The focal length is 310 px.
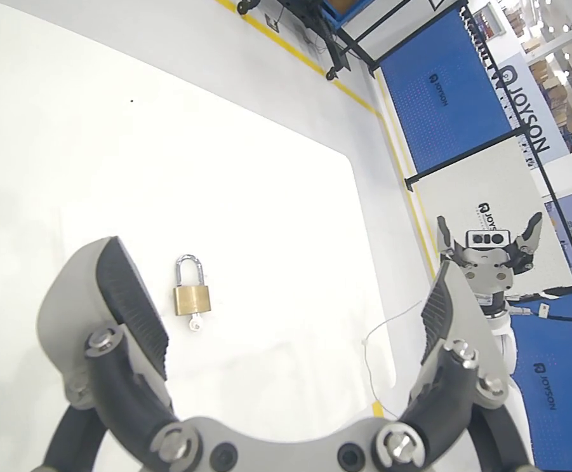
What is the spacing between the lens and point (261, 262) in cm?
49.2

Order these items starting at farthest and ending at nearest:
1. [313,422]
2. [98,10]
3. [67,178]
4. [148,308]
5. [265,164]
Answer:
[98,10]
[265,164]
[313,422]
[67,178]
[148,308]

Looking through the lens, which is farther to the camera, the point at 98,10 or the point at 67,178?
the point at 98,10

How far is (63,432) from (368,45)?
4.03m

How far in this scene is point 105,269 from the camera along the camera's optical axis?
9.2 cm

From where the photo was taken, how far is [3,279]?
265 millimetres

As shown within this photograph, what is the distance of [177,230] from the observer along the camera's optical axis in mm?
404

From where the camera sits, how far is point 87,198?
33.6 cm

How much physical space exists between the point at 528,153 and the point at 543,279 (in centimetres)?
104.1

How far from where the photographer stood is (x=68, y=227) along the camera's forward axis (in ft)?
1.03

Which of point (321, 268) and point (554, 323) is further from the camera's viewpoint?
point (554, 323)

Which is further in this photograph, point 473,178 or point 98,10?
point 473,178

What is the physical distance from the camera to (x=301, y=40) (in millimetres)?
2616

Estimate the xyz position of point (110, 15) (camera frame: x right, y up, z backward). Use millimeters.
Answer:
(-777, 976, -1333)

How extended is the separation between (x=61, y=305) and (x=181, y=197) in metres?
0.35

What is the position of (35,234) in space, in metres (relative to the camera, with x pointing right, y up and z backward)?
(-0.245, 0.001, -0.293)

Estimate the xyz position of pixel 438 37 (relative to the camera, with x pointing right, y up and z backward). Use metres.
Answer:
(1.461, 1.903, -2.852)

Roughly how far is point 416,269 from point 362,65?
7.901ft

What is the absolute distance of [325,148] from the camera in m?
0.74

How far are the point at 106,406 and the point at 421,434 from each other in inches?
2.86

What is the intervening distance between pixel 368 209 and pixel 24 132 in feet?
7.81

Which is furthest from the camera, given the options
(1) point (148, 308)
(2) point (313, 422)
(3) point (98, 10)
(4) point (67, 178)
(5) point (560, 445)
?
(5) point (560, 445)

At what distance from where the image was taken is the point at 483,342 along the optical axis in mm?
86
